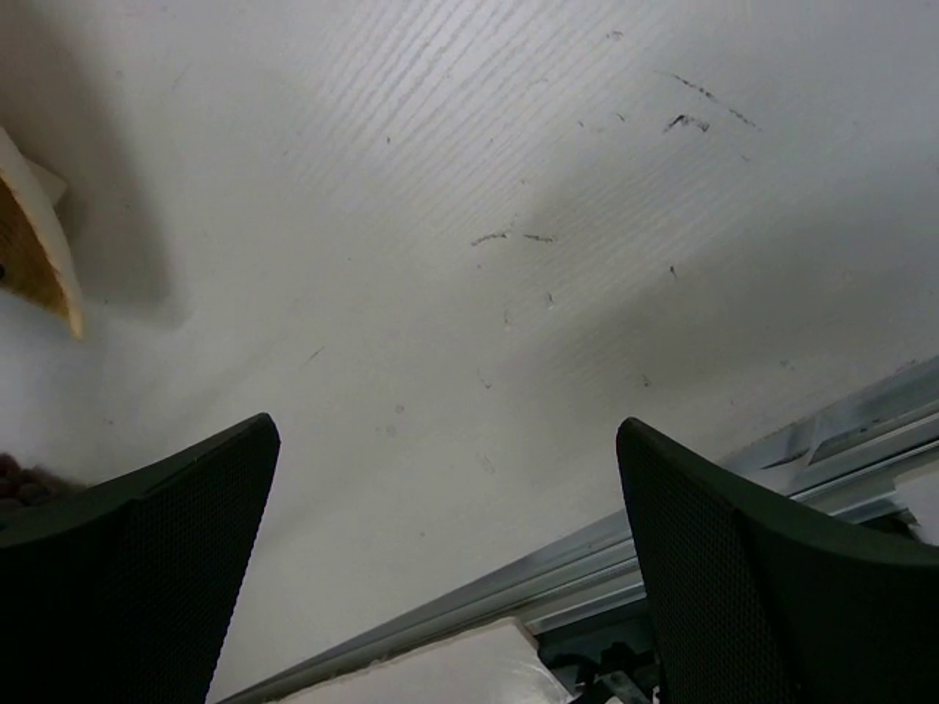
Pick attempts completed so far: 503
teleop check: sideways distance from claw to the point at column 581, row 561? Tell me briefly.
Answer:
Just about 0.066m right.
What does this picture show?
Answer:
It shows a robot gripper's two dark fingers over a worn, whitish surface with metal edging along one side.
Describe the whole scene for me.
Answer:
A scuffed, off-white surface with dark scratches and marks fills most of the view, and two dark gripper fingers reach in from the bottom corners. A curved object with a pale rim and a brown inside is at the left edge, with a dark reddish-brown shape below it. Metal tracks or edging run diagonally across the lower right, with some dark items beyond them.
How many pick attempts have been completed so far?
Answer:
503 pick attempts
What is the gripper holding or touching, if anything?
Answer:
Nothing that can be seen.
